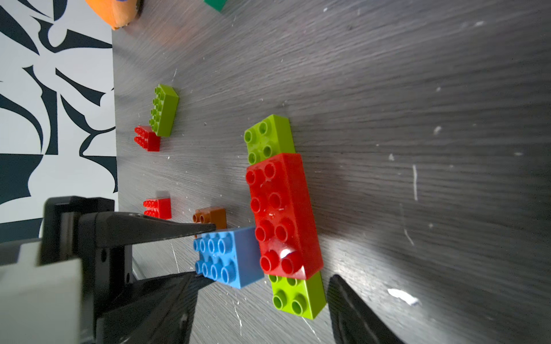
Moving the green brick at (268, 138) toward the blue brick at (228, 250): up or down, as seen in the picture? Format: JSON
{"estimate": "down"}
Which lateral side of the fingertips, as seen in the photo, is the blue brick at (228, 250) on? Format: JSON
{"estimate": "left"}
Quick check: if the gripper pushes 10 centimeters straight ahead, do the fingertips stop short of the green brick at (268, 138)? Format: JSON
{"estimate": false}
